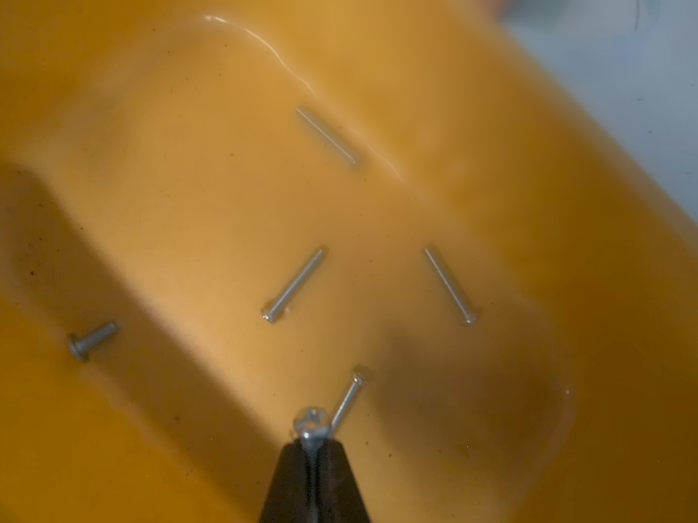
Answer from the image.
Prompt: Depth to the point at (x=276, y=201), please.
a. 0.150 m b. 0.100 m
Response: a

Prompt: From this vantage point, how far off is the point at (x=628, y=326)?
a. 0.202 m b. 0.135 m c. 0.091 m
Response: b

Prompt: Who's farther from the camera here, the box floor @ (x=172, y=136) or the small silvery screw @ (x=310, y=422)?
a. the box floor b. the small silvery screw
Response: a

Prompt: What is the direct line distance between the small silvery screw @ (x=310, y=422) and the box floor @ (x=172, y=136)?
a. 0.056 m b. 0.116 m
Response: b

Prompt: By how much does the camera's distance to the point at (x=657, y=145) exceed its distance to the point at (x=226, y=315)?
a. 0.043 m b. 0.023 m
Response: a

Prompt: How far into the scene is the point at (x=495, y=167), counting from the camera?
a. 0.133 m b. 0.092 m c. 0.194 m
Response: a

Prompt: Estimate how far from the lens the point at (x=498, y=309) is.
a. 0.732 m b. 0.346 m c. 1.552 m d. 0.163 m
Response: d

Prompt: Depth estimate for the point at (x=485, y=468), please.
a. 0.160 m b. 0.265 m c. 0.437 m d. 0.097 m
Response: a

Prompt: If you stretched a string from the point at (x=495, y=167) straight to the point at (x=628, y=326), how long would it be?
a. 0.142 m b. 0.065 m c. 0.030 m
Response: b

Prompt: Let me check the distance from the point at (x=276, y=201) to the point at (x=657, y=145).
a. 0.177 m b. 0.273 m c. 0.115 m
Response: a

